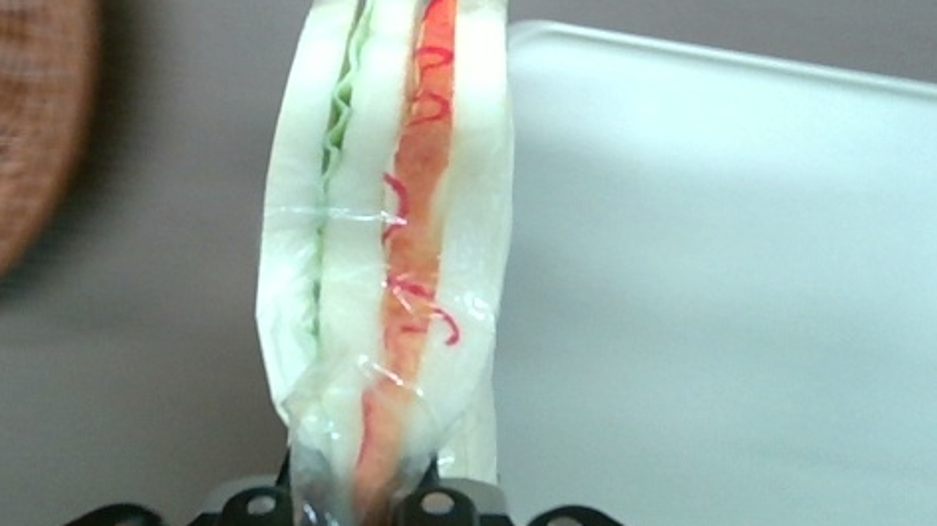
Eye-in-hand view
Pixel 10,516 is 0.0 cm above the table.
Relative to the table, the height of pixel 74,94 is 5.8 cm.
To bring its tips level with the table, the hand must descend 19.0 cm.
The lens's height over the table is 33.4 cm.
